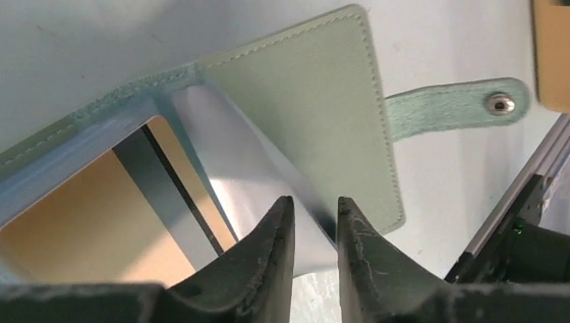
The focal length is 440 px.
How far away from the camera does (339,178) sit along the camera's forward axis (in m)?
0.172

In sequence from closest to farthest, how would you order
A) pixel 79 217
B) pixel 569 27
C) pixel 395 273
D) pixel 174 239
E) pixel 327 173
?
pixel 395 273 < pixel 79 217 < pixel 174 239 < pixel 327 173 < pixel 569 27

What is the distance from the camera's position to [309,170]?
16.9cm

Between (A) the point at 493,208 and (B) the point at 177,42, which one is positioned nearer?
(B) the point at 177,42

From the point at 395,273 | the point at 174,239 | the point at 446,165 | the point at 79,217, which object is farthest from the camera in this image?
the point at 446,165

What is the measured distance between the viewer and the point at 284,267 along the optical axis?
0.099 metres

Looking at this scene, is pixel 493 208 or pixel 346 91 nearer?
pixel 346 91

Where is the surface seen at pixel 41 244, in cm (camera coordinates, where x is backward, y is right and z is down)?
(-12.3, -6.5, 2.2)

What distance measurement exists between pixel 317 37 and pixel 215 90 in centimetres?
3.9

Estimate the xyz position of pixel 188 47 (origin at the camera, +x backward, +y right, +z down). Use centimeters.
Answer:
(-15.6, -3.3, -4.0)

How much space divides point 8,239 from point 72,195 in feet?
0.059

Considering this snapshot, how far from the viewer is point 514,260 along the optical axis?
0.416 meters

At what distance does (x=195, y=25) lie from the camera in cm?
15.6

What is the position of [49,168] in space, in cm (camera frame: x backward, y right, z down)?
(-13.2, -6.8, 0.2)

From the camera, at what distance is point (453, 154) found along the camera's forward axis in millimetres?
323

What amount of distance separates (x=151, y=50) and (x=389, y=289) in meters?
0.114

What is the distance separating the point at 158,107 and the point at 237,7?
0.052 m

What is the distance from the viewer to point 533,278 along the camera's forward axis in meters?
0.401

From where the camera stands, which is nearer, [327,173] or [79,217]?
[79,217]

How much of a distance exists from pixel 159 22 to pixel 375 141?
0.288ft

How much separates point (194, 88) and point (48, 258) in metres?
0.066

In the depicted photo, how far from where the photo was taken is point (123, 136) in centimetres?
13.3

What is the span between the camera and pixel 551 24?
0.368 m
